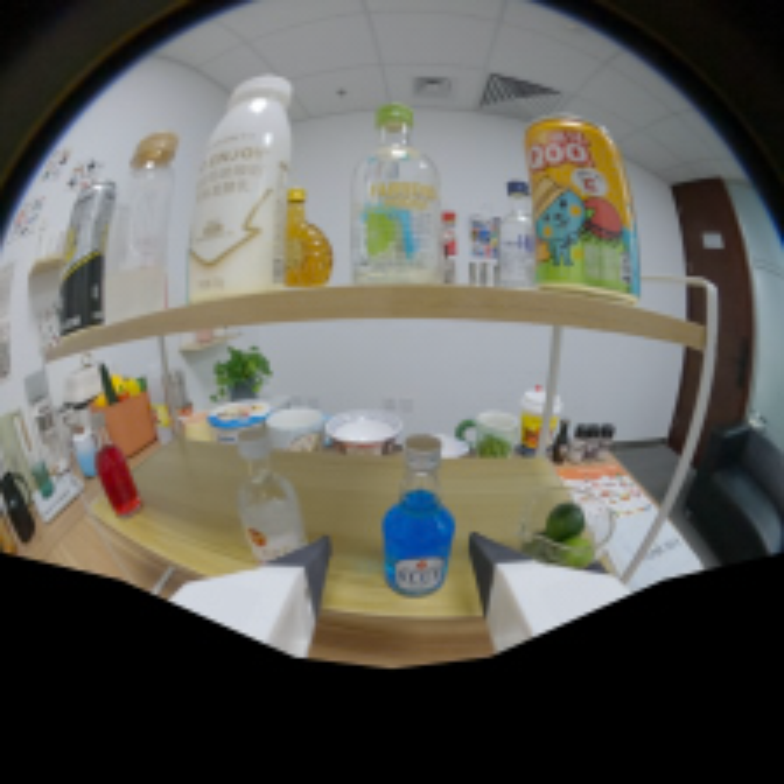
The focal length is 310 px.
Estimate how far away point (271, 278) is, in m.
0.129
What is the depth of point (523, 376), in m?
1.940
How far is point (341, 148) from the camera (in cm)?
156.9
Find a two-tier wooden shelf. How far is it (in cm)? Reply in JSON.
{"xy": [404, 313], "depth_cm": 9.3}
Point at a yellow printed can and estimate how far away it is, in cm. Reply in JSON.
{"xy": [579, 204], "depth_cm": 8.7}
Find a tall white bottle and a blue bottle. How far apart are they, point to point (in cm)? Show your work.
Tall white bottle: pixel (239, 190), depth ≈ 10.1 cm
Blue bottle: pixel (418, 540), depth ≈ 14.3 cm
Difference across the image ≈ 18.5 cm
Depth difference = 14.3 − 10.1 = 4.2 cm
Total distance = √(difference across the image² + depth difference²) = √(18.5² + 4.2²) = 19.0 cm
